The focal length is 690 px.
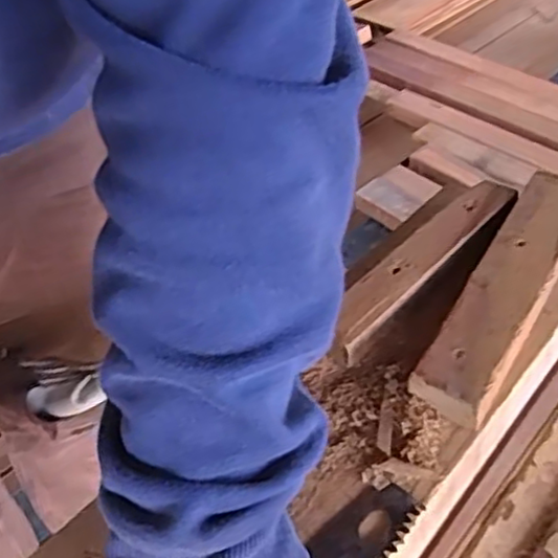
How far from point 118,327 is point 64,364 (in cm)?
39.8

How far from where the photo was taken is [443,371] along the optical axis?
1.238 ft

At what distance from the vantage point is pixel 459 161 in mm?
1514

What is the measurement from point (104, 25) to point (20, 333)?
16.46 inches

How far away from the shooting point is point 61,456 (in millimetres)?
732

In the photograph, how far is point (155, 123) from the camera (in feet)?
0.691

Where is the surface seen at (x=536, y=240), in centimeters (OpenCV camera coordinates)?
(16.8, -2.6, 43.5)

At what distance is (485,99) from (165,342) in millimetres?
1602

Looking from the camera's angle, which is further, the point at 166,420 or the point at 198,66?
the point at 166,420

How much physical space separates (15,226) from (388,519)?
0.321 meters

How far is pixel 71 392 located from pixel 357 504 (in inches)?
13.86

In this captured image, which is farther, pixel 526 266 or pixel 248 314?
pixel 526 266

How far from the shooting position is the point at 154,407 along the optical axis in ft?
0.852

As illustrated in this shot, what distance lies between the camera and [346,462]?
37.4 centimetres

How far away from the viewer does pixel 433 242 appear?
17.89 inches

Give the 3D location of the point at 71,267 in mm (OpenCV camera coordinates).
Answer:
(-160, -10, 549)

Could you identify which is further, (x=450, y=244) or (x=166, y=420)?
(x=450, y=244)

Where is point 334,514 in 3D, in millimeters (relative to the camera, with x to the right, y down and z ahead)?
(29, 120, 355)

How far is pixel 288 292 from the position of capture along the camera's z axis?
24.1 centimetres

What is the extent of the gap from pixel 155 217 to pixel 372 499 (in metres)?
0.209

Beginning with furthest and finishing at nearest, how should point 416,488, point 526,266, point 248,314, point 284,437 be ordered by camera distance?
point 526,266
point 416,488
point 284,437
point 248,314

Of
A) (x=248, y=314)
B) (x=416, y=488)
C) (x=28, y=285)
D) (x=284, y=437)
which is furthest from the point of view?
(x=28, y=285)

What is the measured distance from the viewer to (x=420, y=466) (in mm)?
363
